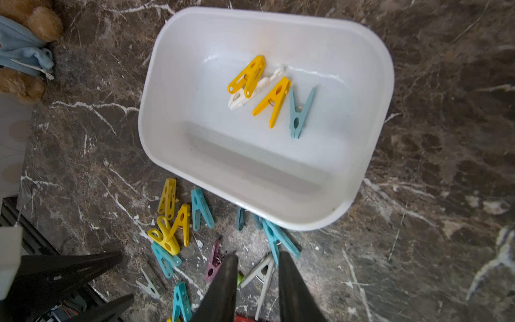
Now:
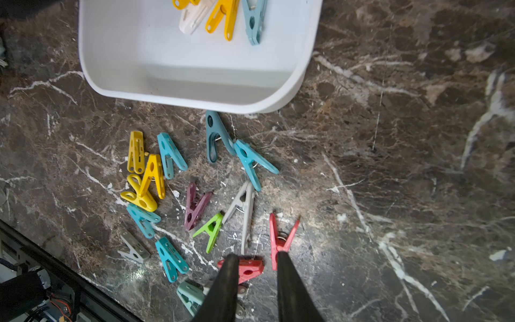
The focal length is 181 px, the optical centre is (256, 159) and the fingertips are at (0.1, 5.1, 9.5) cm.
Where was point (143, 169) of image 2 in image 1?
[172, 216]
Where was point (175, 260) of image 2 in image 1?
[185, 309]
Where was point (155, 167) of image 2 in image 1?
[185, 217]
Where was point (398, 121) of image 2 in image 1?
[415, 242]
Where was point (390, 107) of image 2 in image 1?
[409, 228]
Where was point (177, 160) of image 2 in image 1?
[206, 216]
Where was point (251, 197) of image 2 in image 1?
[271, 271]
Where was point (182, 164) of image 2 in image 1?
[210, 221]
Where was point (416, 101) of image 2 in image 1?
[433, 230]
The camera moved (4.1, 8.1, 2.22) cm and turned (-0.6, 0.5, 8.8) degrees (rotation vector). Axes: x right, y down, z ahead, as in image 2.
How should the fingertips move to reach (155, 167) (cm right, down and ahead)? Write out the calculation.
In image 1: (185, 217)
Lens distortion: small
Without the rotation = (185, 217) rotated by (0.6, -0.5, -8.8) degrees = (193, 225)
Shift in y = 225 - 167 = 58 px
Pixels from centre = 225 - 159 = 66 px
Depth = (focal length * move down - pixels from centre * move ahead) / shift = (181 * 8.1 - 66 * 2.22) / 58 = (1466.1 - 146.52) / 58 = 1319.58 / 58 = 22.8 cm
Right of the camera = (x - centre x) * depth / focal length = (155 - 256) * 22.8 / 181 = -12.7 cm
Down from the camera = (y - centre y) * depth / focal length = (167 - 159) * 22.8 / 181 = 1.0 cm
Offset = (right, down, depth) - fingertips = (-12.7, 1.0, 22.8) - (0.1, 5.1, 9.5) = (-12.8, -4.1, 13.3) cm
Between the fingers? no
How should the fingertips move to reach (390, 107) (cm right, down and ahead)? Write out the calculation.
In image 1: (409, 228)
Lens distortion: small, but non-square pixels can throw off triangulation
Estimated depth: about 15.9 cm
Right of the camera: about 11.8 cm
Down from the camera: about -4.3 cm
Offset = (right, down, depth) - fingertips = (11.8, -4.3, 15.9) - (0.1, 5.1, 9.5) = (11.7, -9.4, 6.4) cm
Between the fingers? no
